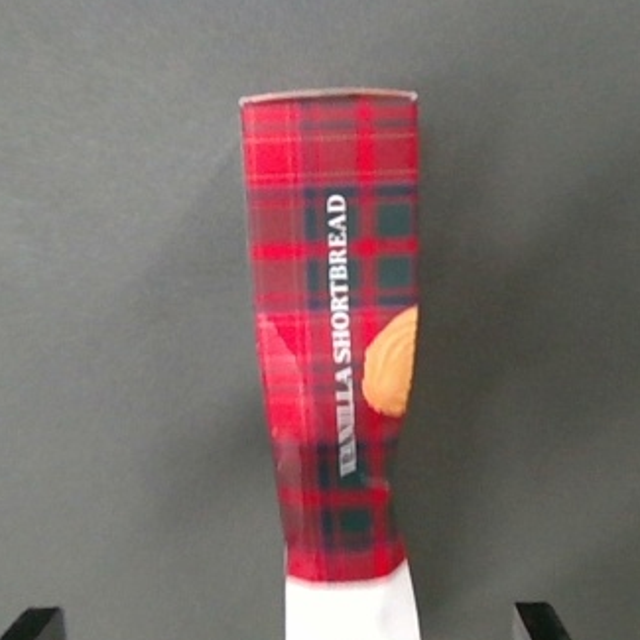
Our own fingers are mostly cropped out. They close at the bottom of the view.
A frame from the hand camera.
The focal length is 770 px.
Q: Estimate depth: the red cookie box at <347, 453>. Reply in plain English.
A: The red cookie box at <347, 453> lies at roughly 197 mm from the camera.
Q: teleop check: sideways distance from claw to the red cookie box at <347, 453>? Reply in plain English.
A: The sideways correction needed to align the end effector with the red cookie box at <347, 453> is 14 mm to the right.
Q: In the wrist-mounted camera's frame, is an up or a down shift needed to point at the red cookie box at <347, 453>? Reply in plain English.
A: To line up on the red cookie box at <347, 453>, the camera view shows the gripper should go up.
